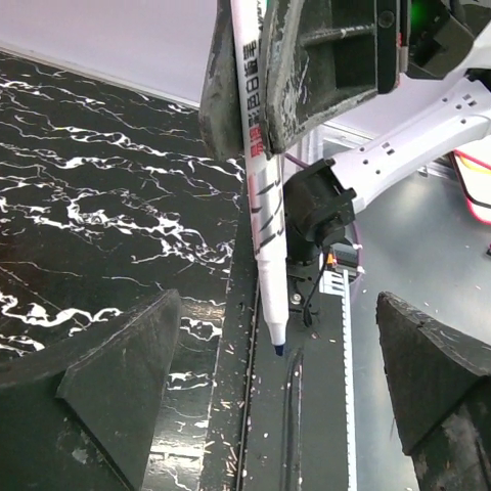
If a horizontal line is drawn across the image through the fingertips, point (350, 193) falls above it.
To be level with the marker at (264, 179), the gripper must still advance 0.006 meters.
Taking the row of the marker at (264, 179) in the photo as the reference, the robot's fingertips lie below it.
